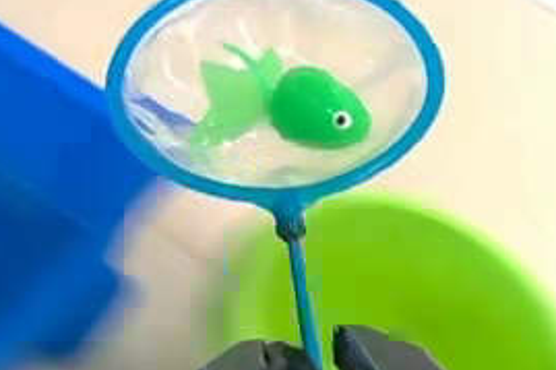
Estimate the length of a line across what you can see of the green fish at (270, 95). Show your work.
Physical size ≈ 3.3 cm
Endpoints: (208, 95), (359, 97)
Apparent size = sqrt((359 - 208)^2 + (97 - 95)^2) = 151 px
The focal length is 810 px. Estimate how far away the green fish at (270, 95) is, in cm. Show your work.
Distance from the camera = focal length * physical size / apparent size = 810 * 3.3 / 151 = 17.7 cm
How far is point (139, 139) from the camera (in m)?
0.17
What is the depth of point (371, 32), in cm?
18.0
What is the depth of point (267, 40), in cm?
17.1
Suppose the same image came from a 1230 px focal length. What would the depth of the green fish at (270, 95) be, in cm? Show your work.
Distance from the camera = focal length * physical size / apparent size = 1230 * 3.3 / 151 = 26.9 cm
